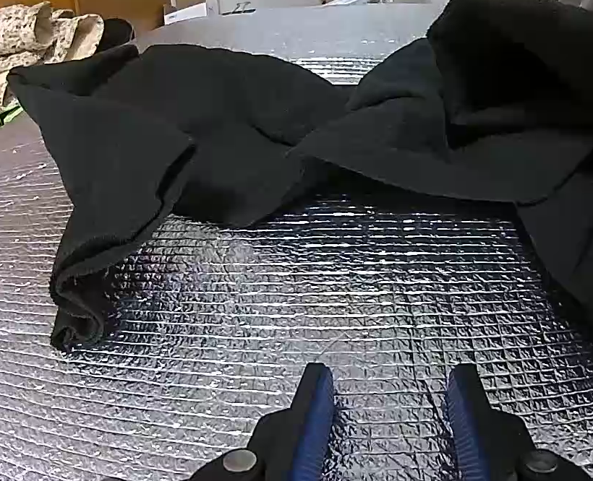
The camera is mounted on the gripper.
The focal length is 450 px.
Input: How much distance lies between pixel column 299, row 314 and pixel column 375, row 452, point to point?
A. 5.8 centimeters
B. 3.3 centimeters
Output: A.
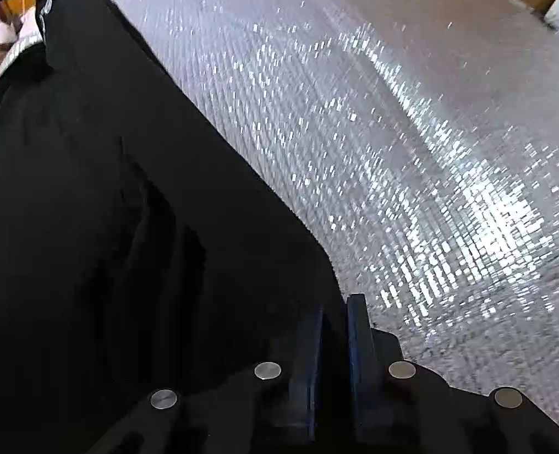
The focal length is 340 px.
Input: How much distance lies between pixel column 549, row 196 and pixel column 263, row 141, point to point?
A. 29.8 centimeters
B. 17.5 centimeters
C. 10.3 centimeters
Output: B.
